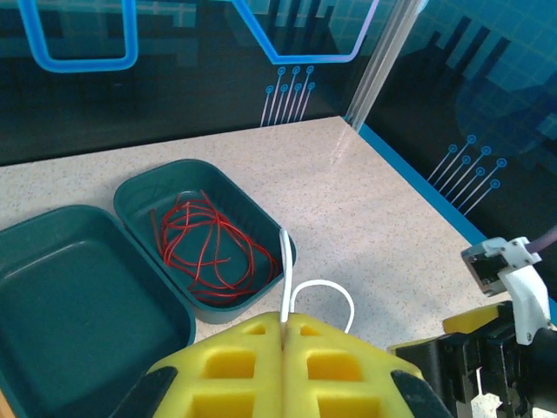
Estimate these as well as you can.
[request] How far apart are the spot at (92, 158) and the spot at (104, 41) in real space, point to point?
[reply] 190 mm
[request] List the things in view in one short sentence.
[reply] There are two dark teal trays, a bundle of thin red strands, a white cord, a yellow gripper, and part of another black, white and yellow robotic device.
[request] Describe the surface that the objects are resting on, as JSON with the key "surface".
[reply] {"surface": "light-coloured speckled tabletop"}
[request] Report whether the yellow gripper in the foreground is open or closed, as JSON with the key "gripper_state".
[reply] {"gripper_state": "closed"}
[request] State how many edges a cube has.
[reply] Twelve edges.
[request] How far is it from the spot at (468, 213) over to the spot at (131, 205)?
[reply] 659 mm
